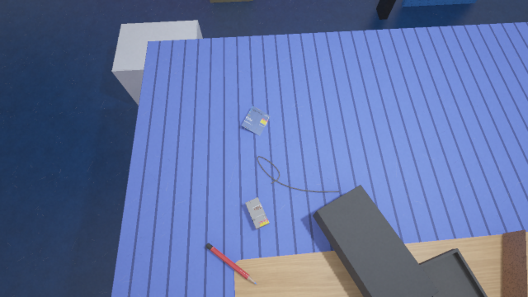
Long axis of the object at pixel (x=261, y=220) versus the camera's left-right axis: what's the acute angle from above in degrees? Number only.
66
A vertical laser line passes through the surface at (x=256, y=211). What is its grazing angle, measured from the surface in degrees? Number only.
90
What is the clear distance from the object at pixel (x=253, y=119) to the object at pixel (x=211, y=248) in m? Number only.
0.28
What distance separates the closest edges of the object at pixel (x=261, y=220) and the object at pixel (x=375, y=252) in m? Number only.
0.10
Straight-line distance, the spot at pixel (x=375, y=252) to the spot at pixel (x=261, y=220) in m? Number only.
0.23
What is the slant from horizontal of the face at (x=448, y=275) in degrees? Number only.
0
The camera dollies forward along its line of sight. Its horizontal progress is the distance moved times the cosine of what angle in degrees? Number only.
66
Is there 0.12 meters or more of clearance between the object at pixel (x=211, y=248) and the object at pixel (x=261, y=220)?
nope
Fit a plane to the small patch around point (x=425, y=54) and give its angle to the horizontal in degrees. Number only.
0
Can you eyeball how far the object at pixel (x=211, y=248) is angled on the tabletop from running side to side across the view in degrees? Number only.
35
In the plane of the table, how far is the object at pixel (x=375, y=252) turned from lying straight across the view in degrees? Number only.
60
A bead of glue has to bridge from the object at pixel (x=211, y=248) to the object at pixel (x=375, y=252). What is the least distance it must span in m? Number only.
0.17
